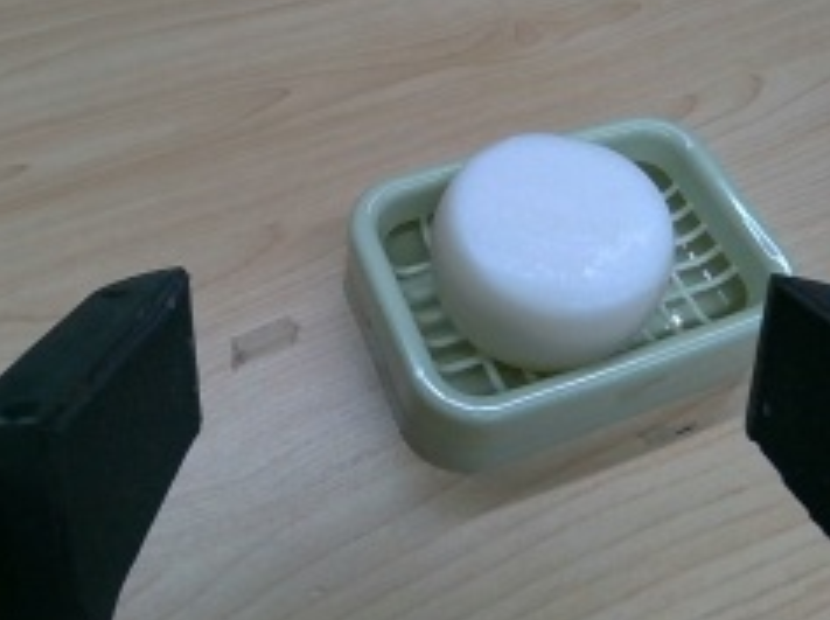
To look directly at the soap, should a person sharing the camera's viewpoint turn right or left? Answer: Right
Swinging the camera to the right, is the soap lost from view later or earlier than the middle of the current shot? Answer: Later
